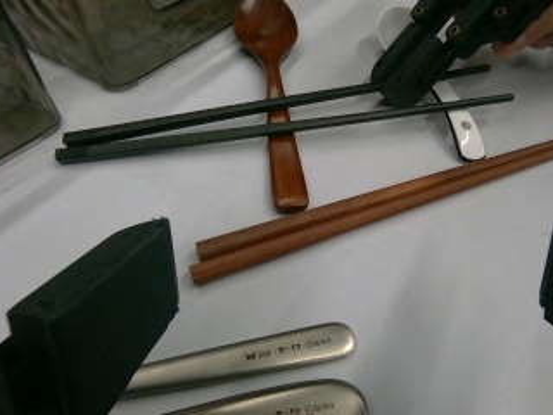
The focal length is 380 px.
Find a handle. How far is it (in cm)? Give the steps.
Location: (320, 343)
Opposite edges: (234, 344), (240, 376)
Size in the image = sqrt((240 - 234)^2 + (376 - 344)^2) = 33 px
True size: about 1.1 cm
Distance from the camera = focal length * true size / size in the image = 380 * 1.1 / 33 = 12.7 cm
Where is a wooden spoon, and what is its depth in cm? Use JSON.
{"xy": [265, 23], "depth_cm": 24.1}
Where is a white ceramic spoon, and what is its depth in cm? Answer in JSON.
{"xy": [394, 18], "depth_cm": 25.8}
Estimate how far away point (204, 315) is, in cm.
13.6
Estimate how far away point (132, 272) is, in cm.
7.0
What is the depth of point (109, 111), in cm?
19.6
